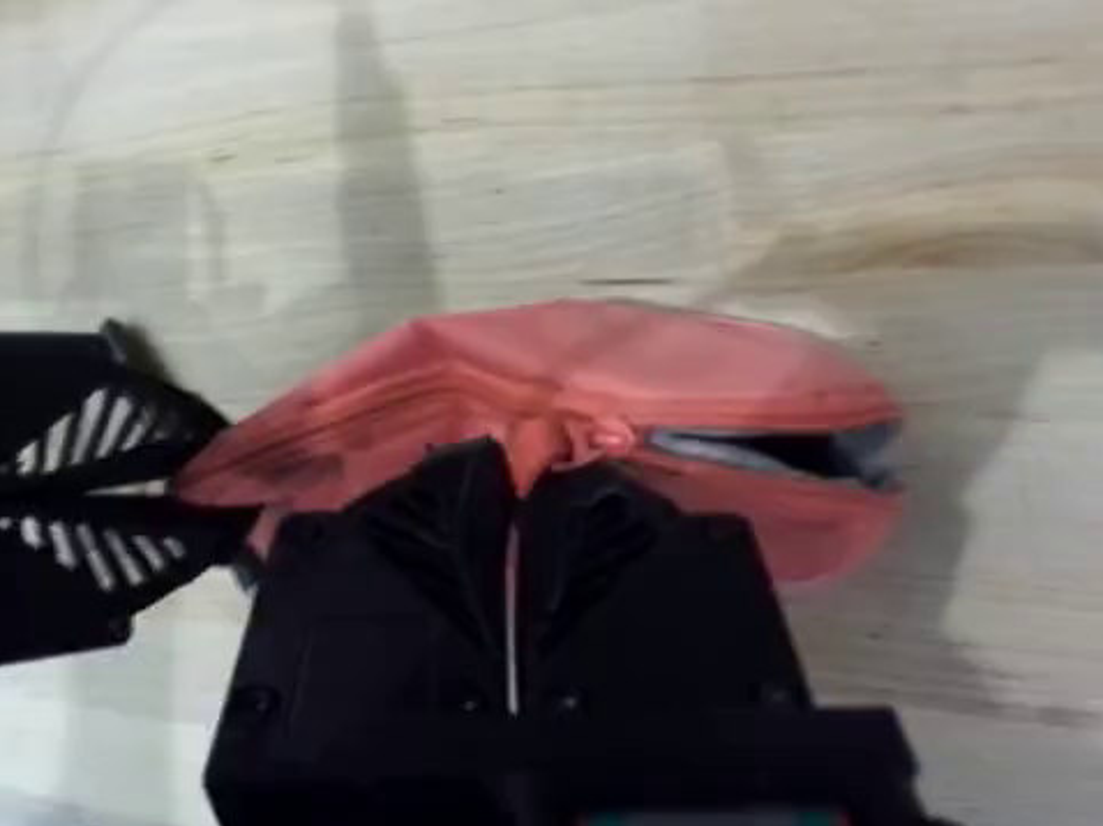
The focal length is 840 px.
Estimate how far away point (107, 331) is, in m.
0.36
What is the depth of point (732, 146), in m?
0.28
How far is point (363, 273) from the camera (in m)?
0.32
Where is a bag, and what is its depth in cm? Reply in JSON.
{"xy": [797, 404], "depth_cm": 22.4}
